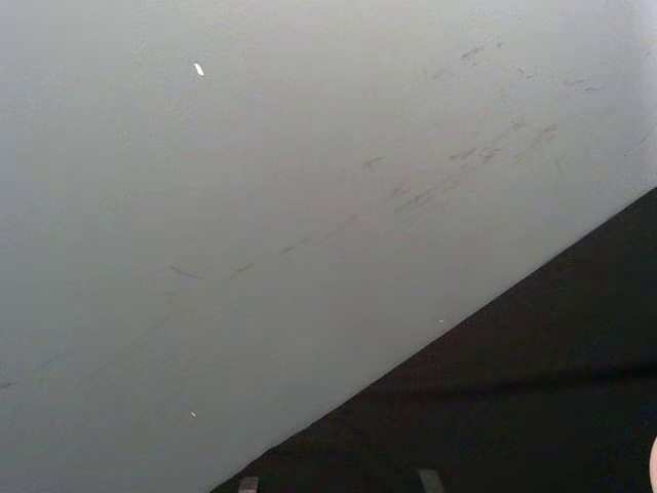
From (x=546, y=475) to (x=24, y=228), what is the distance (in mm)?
450

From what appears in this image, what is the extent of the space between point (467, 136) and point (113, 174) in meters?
0.369

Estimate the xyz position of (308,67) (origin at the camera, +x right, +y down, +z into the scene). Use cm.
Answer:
(-2.1, -16.7, 38.9)

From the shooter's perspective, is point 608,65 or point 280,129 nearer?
point 280,129

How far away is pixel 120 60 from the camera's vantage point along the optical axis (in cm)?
33.7

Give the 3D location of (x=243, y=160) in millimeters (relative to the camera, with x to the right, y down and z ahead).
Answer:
(-82, -75, 383)

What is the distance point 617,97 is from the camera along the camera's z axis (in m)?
0.529

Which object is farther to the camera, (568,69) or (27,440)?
(568,69)

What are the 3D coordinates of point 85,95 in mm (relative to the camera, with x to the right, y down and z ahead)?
(-203, -121, 333)

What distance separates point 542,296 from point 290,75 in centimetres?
37.6

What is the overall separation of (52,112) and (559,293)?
0.540m

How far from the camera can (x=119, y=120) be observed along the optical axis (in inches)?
13.53

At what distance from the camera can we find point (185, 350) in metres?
0.396

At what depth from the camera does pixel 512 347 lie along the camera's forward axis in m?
0.419

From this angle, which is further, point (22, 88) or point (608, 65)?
point (608, 65)

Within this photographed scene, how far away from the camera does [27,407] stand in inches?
14.28

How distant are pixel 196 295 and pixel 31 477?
229mm

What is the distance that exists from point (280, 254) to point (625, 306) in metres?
0.354

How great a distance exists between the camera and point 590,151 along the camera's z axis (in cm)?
53.0

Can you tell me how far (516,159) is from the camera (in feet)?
1.608

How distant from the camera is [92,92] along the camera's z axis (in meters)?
0.334
